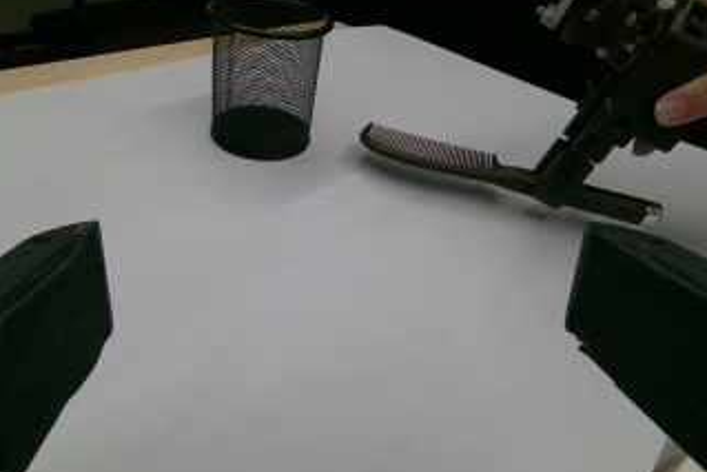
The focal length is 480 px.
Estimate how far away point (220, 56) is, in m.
0.34
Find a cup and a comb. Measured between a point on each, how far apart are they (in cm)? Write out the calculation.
Cup: at (264, 100), depth ≈ 34.6 cm
Comb: at (439, 156), depth ≈ 37.0 cm
Difference across the image ≈ 13.7 cm
Depth difference = 37.0 - 34.6 = 2.4 cm
Distance = √(difference across the image² + depth difference²) = √(13.7² + 2.4²) = 13.9 cm
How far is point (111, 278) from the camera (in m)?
0.26
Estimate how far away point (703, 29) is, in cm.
25.9
